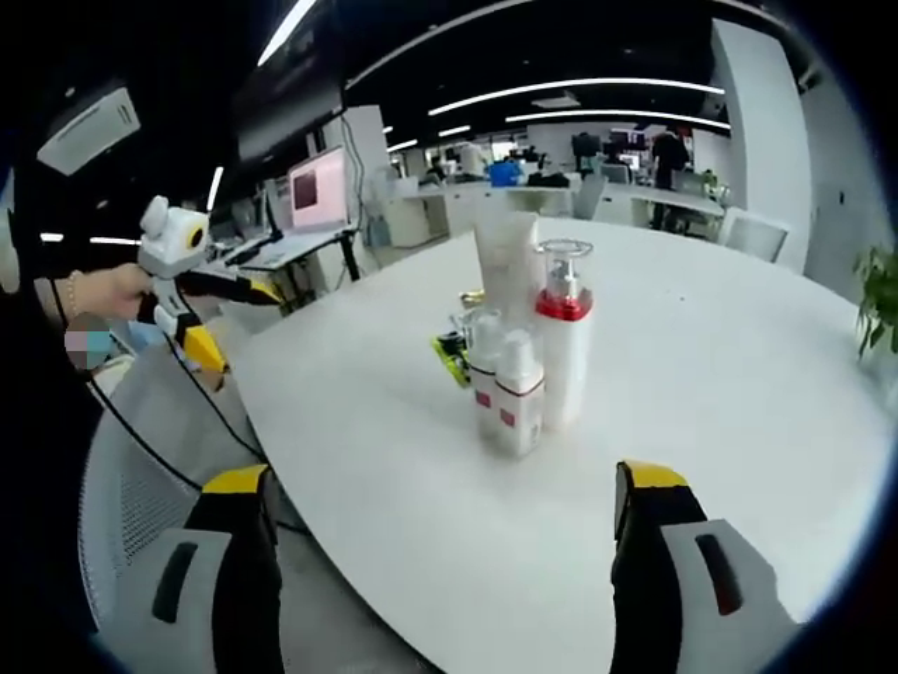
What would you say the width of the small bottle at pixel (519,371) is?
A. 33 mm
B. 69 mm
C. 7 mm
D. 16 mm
A.
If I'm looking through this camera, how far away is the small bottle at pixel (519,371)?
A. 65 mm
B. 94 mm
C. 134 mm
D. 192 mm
D.
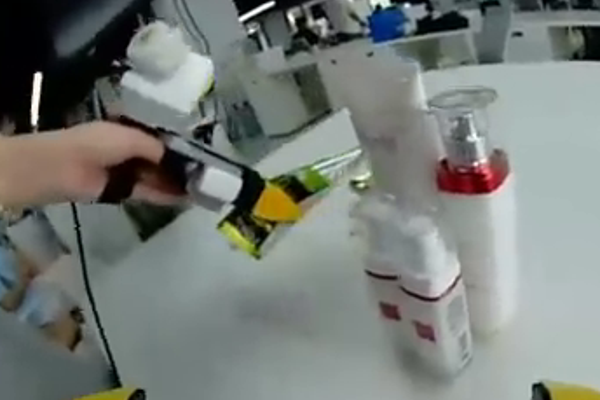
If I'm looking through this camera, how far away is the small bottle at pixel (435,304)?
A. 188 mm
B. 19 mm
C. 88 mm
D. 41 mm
A.
